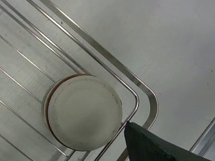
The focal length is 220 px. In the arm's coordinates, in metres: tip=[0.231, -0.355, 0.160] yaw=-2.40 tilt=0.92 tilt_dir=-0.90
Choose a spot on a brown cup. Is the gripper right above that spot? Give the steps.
Brown cup: at (84, 112)
Where the gripper would land: (60, 121)
Gap right in the picture ≈ 0.020 m
Gap up in the picture ≈ 0.007 m
Picture right, in the arm's axes = (cos(yaw), sin(yaw)) = (cos(-2.40), sin(-2.40)) = (-0.737, -0.675)
Picture up, in the arm's axes = (-sin(yaw), cos(yaw)) = (0.675, -0.737)
Move = gap right * picture right + gap up * picture up = 0.020 * (-0.737, -0.675) + 0.007 * (0.675, -0.737) = (-0.010, -0.019) m
Goal = tip + move = (0.231, -0.355) + (-0.010, -0.019) = (0.221, -0.374) m
Length of the move = sqrt((-0.010)^2 + (-0.019)^2) = 0.021 m
Lined up (within 0.02 m)? 0.021 >= 0.02, so no
